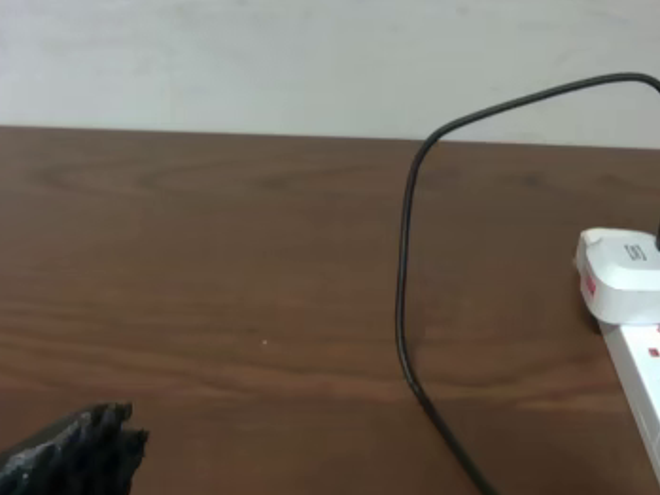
I'm aiming for the white adapter at pixel (645, 286): left or right from here?
Answer:
Right
If the end effector travels 40 cm straight along where it's pointed, does it stop short of the white adapter at pixel (645, 286)? Yes or no?
Answer:
No
